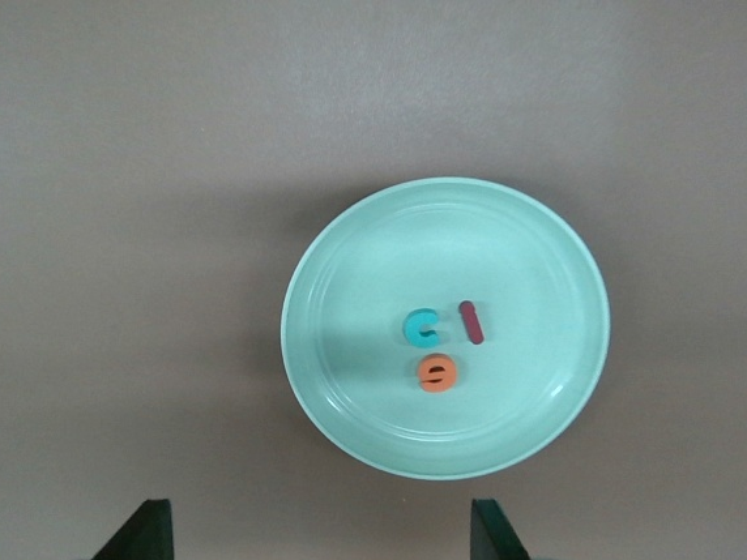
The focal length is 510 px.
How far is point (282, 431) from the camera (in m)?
0.360
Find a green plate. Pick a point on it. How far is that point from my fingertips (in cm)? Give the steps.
Where the fingertips would meet: at (323, 510), depth ≈ 16.4 cm
Green plate: at (521, 248), depth ≈ 30.3 cm
Ahead = object depth - fingertip depth = 30.3 - 16.4 = 13.9 cm
Right of the fingertips ≈ 11.0 cm
Down from the fingertips ≈ -10.4 cm
Distance = √(ahead² + right² + down²) = √(13.9² + 11.0² + (-10.4)²) = 20.6 cm
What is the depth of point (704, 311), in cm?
31.9
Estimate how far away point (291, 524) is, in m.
0.384
